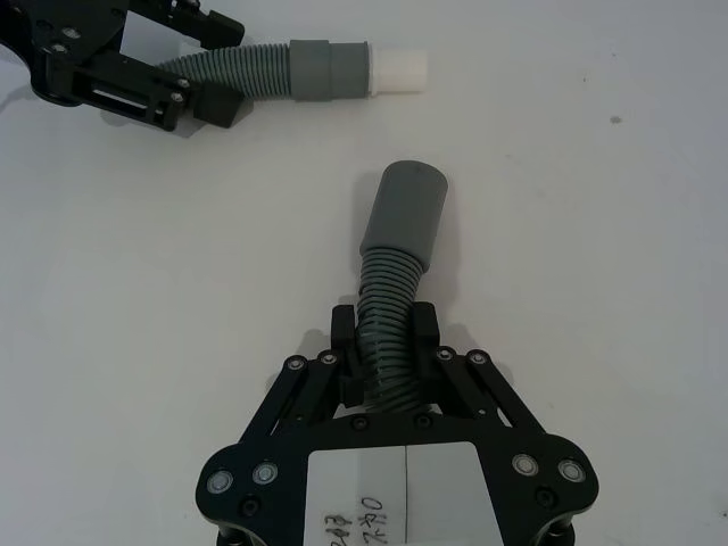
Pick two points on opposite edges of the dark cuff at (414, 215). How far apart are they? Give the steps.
Real span ≈ 2.7 cm
Edge pixels: (374, 203), (438, 222)
Span in pixels = √((438 - 374)² + (222 - 203)²) = 67 px
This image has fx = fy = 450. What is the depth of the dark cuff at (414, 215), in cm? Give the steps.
Depth = focal length × real span / span in pixels = 450 × 2.7 / 67 = 18.1 cm
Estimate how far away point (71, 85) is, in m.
0.16
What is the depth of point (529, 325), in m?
0.18
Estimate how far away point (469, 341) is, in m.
0.18
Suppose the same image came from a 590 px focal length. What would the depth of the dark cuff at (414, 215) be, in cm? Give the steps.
Depth = focal length × real span / span in pixels = 590 × 2.7 / 67 = 23.8 cm
